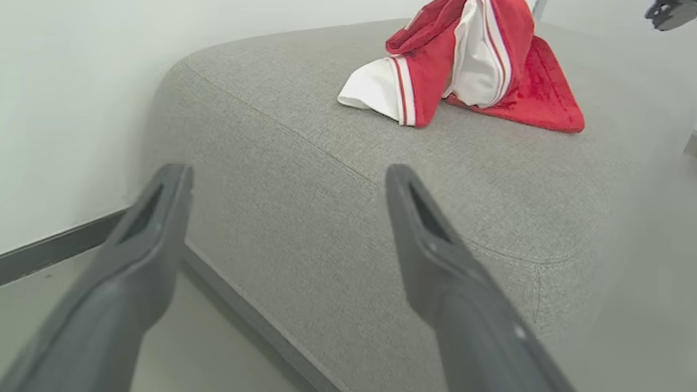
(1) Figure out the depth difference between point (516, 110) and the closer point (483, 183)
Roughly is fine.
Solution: 4 in.
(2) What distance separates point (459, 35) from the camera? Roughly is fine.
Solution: 19 in from the camera.
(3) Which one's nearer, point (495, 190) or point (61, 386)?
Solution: That's point (61, 386).
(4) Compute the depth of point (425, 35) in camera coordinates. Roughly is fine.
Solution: 20 in, roughly.
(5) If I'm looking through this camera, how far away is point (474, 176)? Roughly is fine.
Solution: Approximately 18 in.
